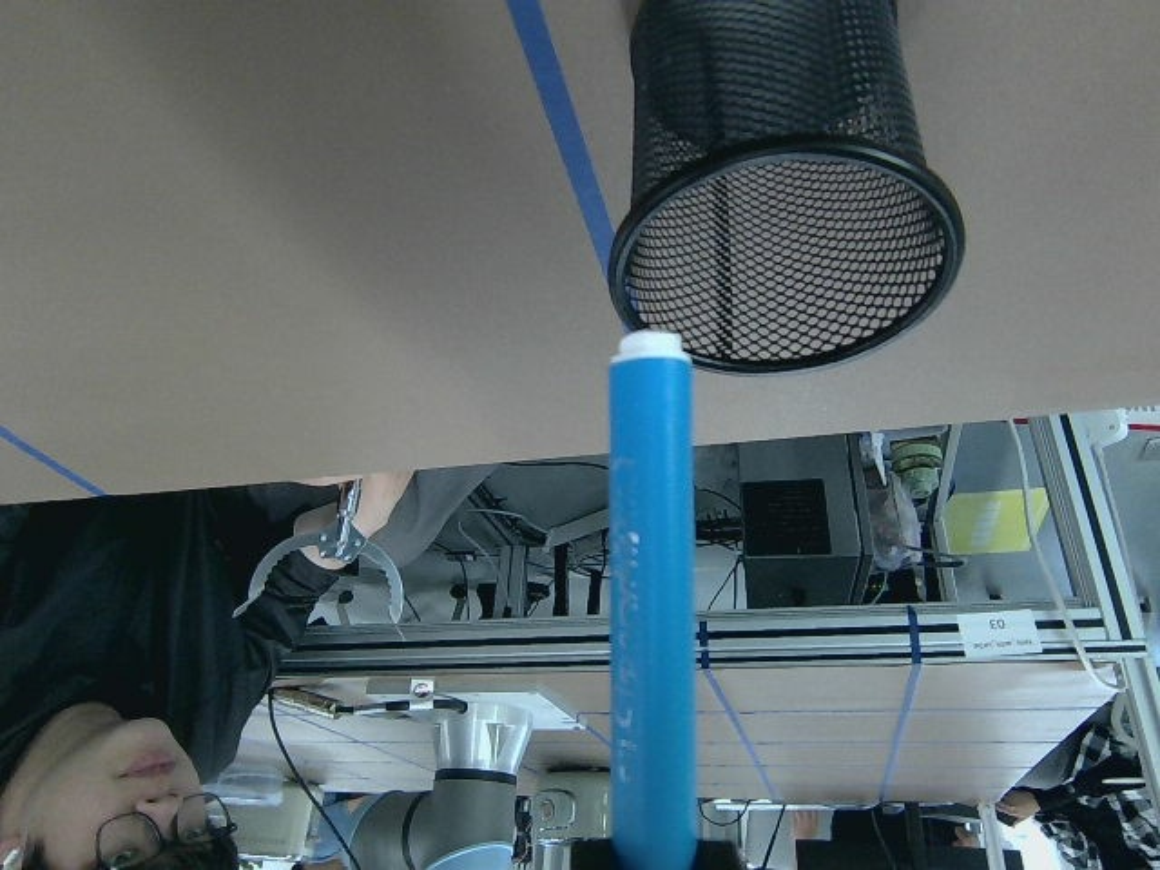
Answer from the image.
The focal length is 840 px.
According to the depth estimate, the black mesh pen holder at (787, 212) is 26.5 cm from the camera.
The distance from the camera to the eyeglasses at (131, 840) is 75.6 cm.
